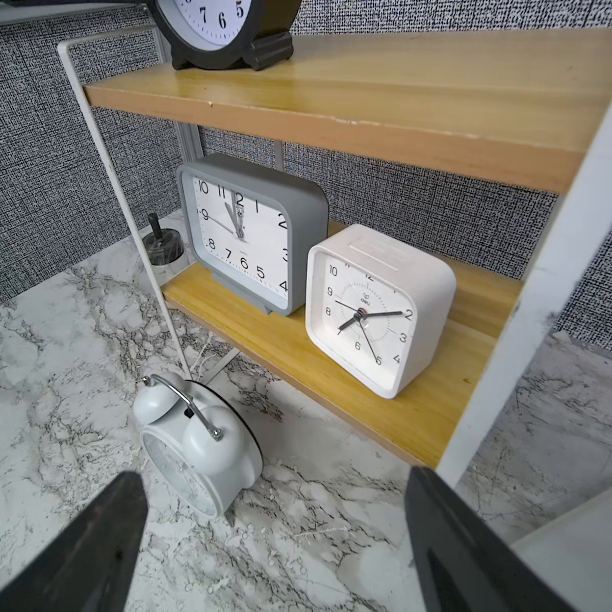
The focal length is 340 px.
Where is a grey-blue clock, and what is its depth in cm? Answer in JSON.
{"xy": [248, 233], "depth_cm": 29.8}
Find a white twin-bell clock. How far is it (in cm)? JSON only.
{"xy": [201, 450], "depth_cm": 26.6}
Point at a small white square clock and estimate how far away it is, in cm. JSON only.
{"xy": [374, 312], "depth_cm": 21.9}
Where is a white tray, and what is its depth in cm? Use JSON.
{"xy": [593, 556], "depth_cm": 29.0}
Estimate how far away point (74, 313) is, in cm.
60.8
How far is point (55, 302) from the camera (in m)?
0.64
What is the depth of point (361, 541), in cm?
31.9
